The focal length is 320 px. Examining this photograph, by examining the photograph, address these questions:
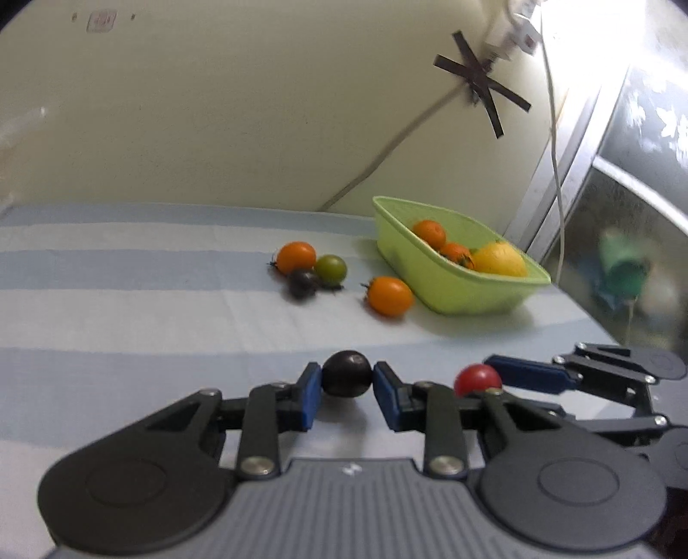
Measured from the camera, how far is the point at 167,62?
23.3 cm

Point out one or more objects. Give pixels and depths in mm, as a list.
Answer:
- striped worktop (129, 301): 183 mm
- green basket (430, 275): 270 mm
- lemon (503, 260): 291 mm
- dark plum (346, 373): 142 mm

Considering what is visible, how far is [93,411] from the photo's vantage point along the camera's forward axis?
0.375ft

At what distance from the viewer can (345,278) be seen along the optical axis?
289 mm

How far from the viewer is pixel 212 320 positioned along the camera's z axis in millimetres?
197

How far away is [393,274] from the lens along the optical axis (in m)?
0.325

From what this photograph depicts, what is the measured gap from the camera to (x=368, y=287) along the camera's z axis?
0.843ft

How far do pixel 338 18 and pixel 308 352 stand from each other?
0.369 metres

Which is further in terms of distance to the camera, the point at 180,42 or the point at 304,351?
the point at 180,42

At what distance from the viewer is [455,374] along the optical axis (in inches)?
8.79

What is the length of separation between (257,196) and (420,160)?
0.247 meters

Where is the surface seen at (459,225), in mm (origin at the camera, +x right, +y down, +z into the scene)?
(149, -95, 424)

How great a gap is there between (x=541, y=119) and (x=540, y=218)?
0.220 m

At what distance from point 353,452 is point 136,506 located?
0.125 meters

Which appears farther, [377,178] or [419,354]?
[377,178]

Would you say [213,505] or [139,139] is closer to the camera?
[213,505]

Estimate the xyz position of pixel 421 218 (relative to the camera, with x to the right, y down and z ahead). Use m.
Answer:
(0.088, -0.096, 0.400)

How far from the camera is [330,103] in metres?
0.347
